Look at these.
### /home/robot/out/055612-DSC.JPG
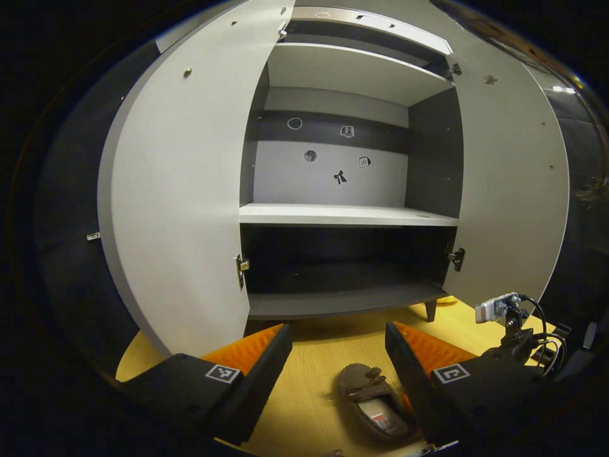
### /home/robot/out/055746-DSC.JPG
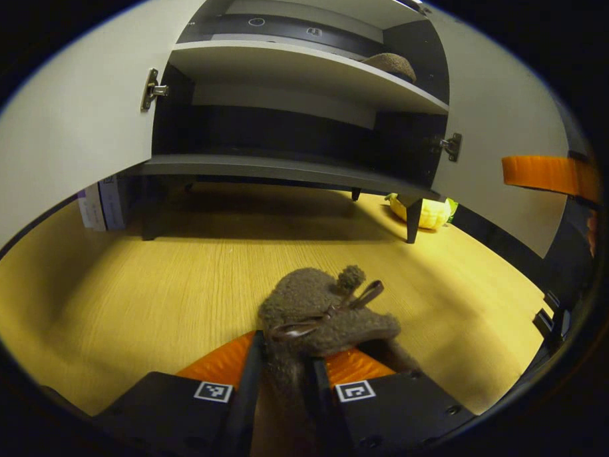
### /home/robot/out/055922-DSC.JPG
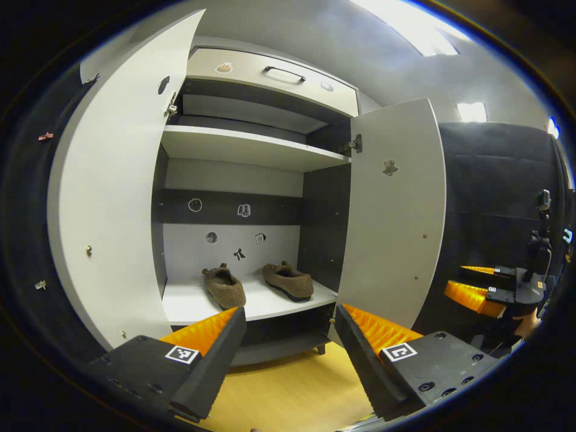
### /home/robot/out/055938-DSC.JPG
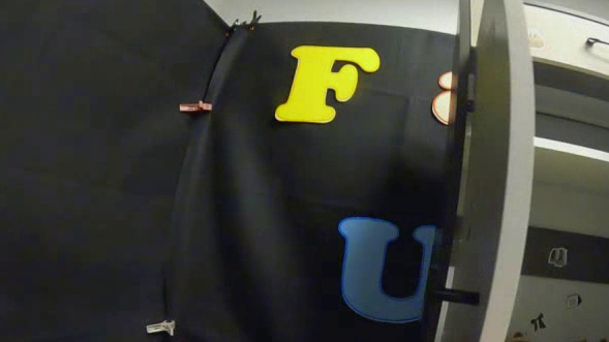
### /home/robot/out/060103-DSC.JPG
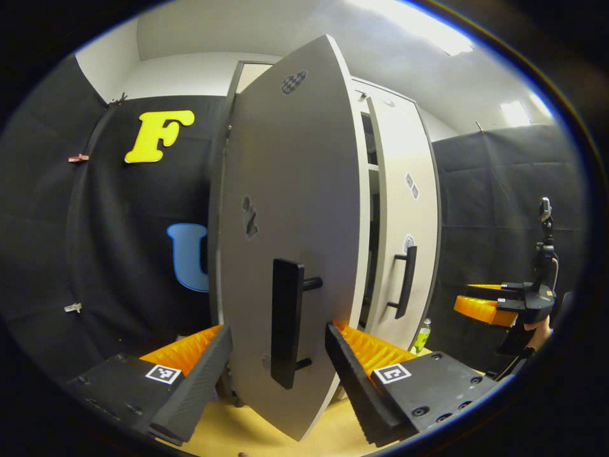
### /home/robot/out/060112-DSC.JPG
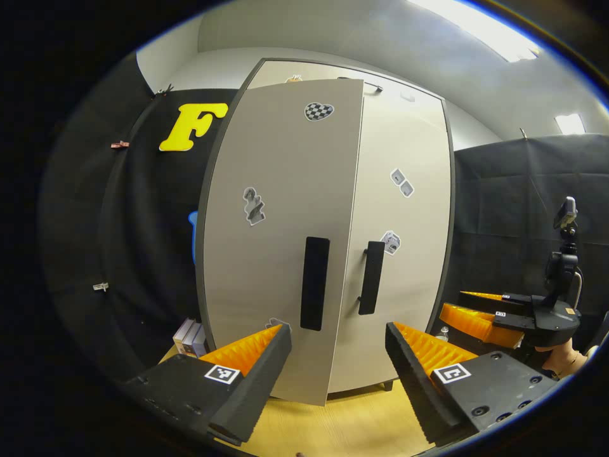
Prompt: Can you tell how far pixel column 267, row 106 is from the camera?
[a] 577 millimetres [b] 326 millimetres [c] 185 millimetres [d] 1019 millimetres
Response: [b]

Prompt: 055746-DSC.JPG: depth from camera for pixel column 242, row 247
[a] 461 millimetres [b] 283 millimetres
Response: [b]

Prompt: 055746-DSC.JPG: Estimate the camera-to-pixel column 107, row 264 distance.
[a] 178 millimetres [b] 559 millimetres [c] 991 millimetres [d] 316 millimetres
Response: [a]

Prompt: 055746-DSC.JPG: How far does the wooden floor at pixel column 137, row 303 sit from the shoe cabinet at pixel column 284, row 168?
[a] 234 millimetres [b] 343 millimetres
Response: [a]

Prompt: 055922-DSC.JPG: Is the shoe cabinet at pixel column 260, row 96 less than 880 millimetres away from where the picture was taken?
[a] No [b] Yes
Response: [b]

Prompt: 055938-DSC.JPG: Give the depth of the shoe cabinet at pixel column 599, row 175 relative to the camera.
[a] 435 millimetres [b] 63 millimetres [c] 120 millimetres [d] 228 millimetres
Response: [a]

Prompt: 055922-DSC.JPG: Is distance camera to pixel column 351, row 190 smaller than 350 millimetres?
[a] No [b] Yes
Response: [a]

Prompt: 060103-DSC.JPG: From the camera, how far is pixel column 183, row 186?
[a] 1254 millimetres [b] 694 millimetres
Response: [b]

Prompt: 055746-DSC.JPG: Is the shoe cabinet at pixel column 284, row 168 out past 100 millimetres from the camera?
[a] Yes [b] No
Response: [a]

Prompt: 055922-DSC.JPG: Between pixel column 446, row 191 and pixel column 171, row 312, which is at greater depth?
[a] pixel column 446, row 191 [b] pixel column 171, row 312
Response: [b]

